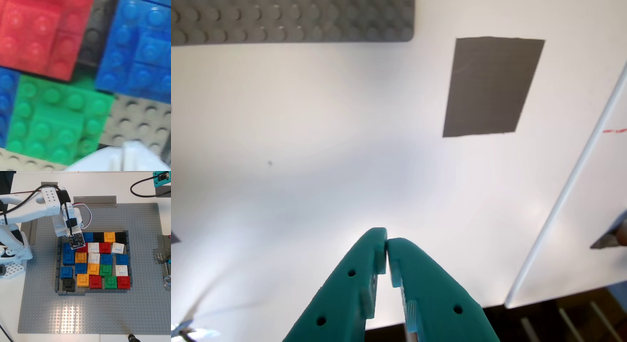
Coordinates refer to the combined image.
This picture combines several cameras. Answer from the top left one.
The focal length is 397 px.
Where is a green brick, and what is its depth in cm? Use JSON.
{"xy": [56, 117], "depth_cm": 12.2}
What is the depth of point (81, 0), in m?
0.112
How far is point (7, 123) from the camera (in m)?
0.133
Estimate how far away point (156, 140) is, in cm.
16.2
